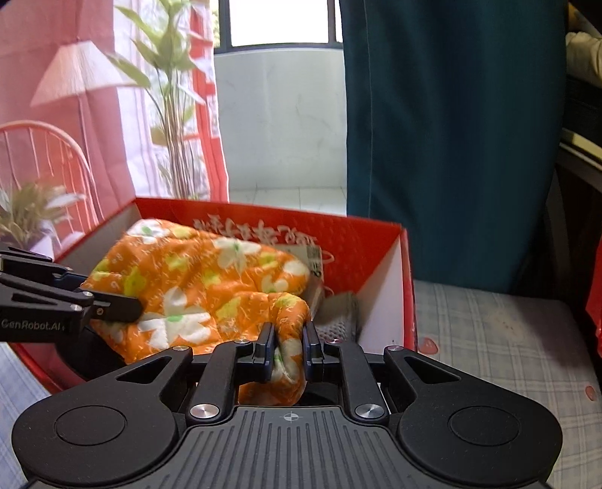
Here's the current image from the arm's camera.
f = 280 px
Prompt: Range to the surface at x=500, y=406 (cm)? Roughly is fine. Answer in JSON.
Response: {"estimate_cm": 5}

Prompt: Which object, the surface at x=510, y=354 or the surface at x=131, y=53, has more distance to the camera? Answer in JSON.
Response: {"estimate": "surface at x=131, y=53"}

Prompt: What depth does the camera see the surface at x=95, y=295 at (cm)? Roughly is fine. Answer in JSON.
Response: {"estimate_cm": 15}

